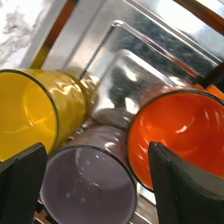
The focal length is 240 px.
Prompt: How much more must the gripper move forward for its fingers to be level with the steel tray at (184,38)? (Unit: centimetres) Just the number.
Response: 13

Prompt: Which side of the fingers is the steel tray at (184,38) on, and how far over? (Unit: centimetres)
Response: right 9

